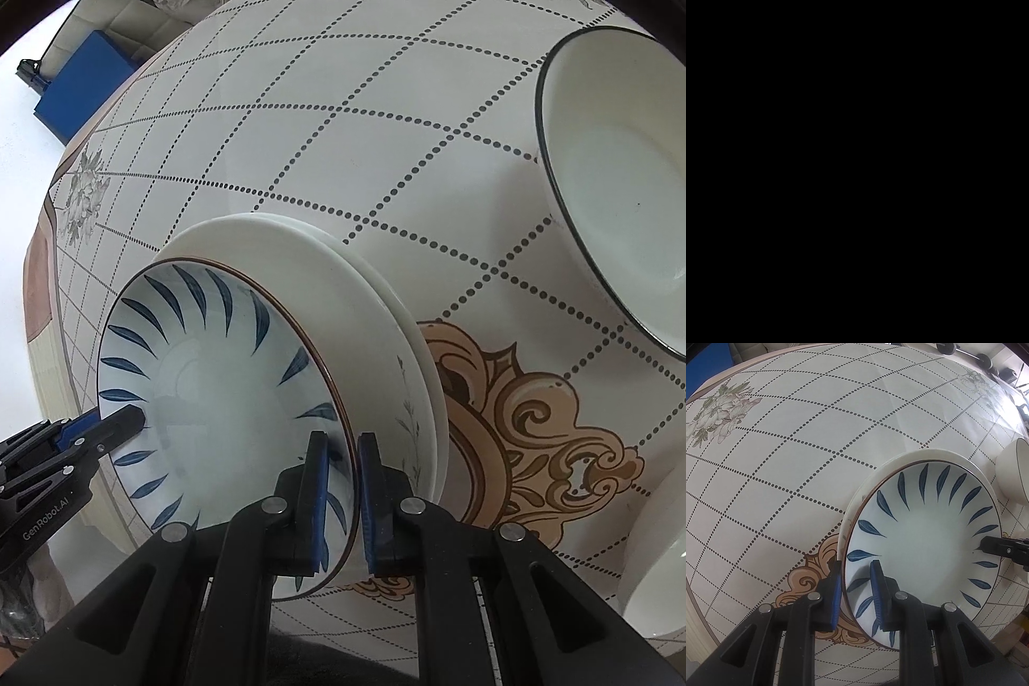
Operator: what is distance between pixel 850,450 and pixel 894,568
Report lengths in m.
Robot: 0.129
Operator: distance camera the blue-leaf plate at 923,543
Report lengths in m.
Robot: 0.146
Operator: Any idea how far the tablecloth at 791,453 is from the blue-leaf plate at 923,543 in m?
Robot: 0.167
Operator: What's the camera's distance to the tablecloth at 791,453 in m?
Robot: 0.159
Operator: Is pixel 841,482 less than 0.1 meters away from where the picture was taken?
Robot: No.
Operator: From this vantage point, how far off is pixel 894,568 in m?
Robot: 0.141
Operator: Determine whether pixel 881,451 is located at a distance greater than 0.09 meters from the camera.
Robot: Yes.
